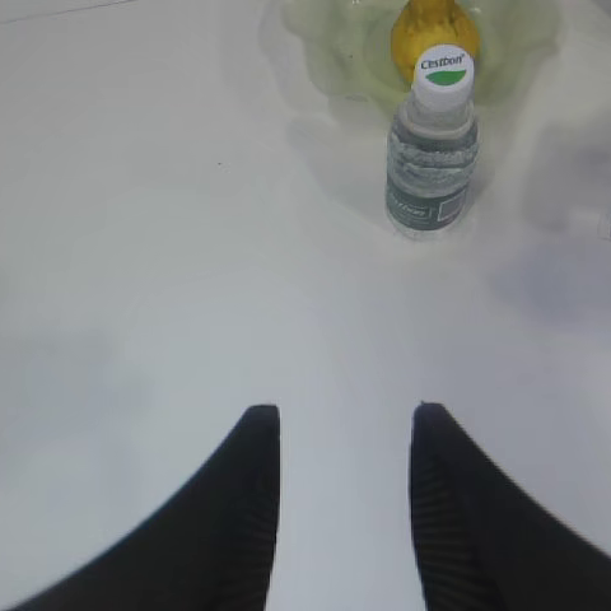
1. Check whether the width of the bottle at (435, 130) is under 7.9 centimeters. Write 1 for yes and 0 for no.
1
